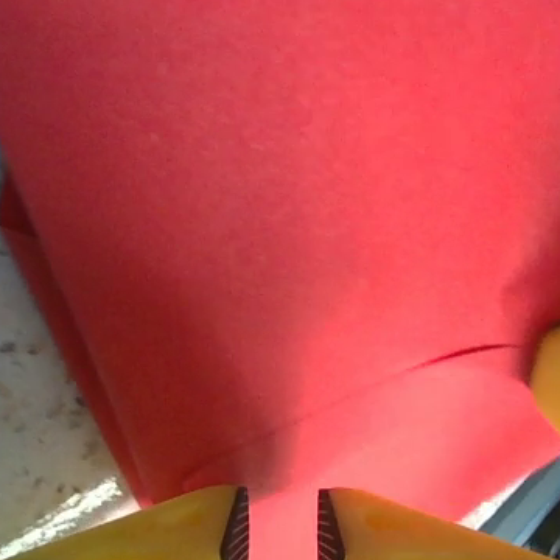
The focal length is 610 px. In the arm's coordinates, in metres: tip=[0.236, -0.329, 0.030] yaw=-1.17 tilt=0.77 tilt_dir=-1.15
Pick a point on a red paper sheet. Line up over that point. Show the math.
Red paper sheet: at (325, 161)
Spot straight below the gripper: (259, 496)
Error right in the picture ≈ 0.008 m
Error up in the picture ≈ 0.054 m
Picture right, in the arm's axes = (cos(yaw), sin(yaw)) = (cos(-1.17), sin(-1.17)) = (0.390, -0.921)
Picture up, in the arm's axes = (-sin(yaw), cos(yaw)) = (0.921, 0.390)
Move = error right × picture right + error up × picture up = 0.008 × (0.390, -0.921) + 0.054 × (0.921, 0.390) = (0.053, 0.014) m
Goal = tip + move = (0.236, -0.329) + (0.053, 0.014) = (0.289, -0.315) m
Distance to move = √(0.053² + 0.014²) = 0.055 m
Lined up already (within 0.02 m)? 0.055 ≥ 0.02, so no
